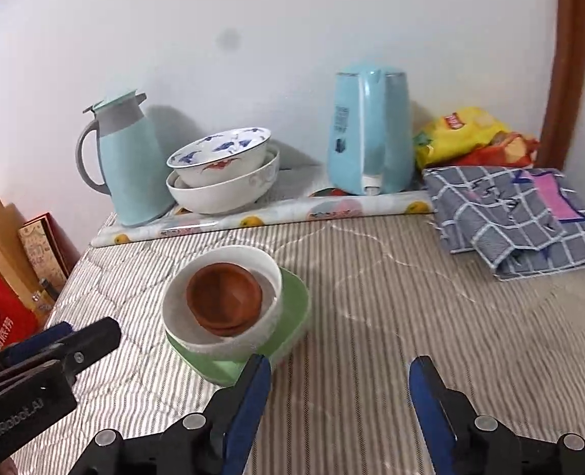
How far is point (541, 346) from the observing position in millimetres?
245

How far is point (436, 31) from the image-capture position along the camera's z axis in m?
0.436

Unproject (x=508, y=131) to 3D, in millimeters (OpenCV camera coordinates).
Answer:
(351, -195, 417)

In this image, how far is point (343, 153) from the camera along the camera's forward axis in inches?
18.12

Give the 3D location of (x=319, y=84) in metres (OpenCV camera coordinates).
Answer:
(0.039, -0.281, 0.524)

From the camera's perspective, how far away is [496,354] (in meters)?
0.251

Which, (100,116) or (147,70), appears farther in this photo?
(147,70)

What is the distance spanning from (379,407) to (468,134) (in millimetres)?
450

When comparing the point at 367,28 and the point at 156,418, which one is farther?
the point at 367,28

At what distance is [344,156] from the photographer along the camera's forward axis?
0.463 metres

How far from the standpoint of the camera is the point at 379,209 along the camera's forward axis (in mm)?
438

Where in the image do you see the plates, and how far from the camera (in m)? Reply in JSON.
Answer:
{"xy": [295, 302], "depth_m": 0.301}

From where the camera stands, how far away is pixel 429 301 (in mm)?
320

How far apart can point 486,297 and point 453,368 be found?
10.9cm

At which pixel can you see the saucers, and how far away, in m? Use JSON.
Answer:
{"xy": [224, 297], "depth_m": 0.295}

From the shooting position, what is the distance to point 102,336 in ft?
0.437

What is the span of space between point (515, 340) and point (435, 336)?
0.094m

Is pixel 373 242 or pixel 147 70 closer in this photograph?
pixel 373 242

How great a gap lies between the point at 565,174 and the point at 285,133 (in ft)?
2.017

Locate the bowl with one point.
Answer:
(227, 336)
